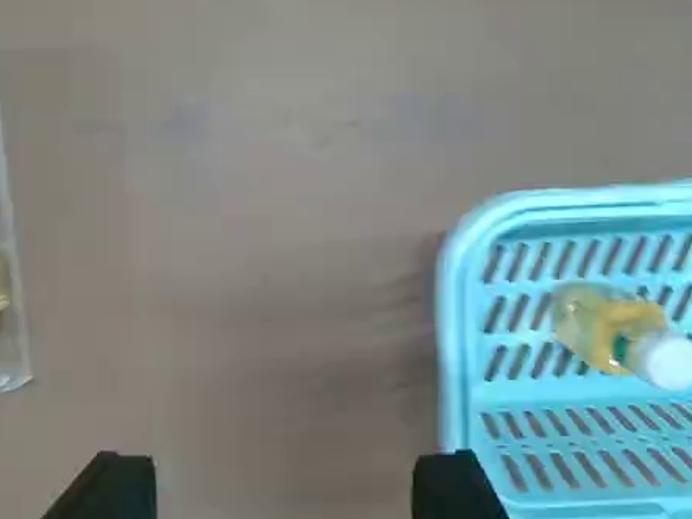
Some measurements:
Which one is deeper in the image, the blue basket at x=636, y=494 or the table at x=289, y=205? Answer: the table
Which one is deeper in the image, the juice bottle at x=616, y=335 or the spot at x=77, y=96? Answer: the spot at x=77, y=96
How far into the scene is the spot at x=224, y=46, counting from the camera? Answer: 537mm
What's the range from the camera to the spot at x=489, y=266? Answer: 561mm
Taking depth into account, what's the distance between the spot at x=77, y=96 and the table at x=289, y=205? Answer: 216mm
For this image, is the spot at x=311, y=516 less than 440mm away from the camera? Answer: no
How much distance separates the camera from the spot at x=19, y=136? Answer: 544mm
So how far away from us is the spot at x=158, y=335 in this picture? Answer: 569mm
